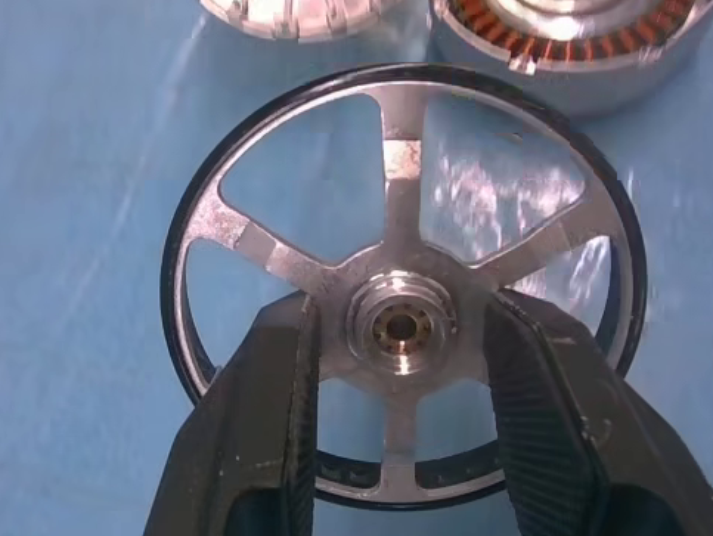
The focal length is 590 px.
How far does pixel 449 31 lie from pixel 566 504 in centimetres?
16.6

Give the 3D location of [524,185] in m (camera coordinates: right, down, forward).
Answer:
(0.057, -0.028, 0.201)

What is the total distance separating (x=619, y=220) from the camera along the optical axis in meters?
0.092

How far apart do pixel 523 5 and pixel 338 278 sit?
14.1cm

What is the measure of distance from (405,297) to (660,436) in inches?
1.62

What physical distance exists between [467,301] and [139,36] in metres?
0.224

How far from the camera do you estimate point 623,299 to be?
9.5cm

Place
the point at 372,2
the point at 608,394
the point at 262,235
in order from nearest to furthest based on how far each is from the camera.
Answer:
the point at 608,394 → the point at 262,235 → the point at 372,2

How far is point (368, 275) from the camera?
9.6 cm

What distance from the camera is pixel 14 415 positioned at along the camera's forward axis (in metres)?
0.210

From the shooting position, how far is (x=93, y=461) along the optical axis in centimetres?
19.9

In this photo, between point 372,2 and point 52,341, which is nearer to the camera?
point 372,2

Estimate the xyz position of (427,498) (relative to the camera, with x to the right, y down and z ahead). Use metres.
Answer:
(0.012, 0.040, 0.103)

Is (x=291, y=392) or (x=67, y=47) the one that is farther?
(x=67, y=47)

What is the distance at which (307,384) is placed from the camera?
74mm

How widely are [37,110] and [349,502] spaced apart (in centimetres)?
23.4

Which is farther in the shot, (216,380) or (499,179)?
(499,179)

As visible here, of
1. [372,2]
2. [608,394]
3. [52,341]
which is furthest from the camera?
[52,341]

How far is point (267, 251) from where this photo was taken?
0.312ft

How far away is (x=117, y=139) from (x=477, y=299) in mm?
196

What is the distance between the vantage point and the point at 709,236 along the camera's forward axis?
18.6 centimetres

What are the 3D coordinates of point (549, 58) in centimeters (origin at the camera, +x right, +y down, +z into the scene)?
(6.1, -6.6, 18.3)

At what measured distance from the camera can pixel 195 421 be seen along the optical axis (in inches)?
2.62
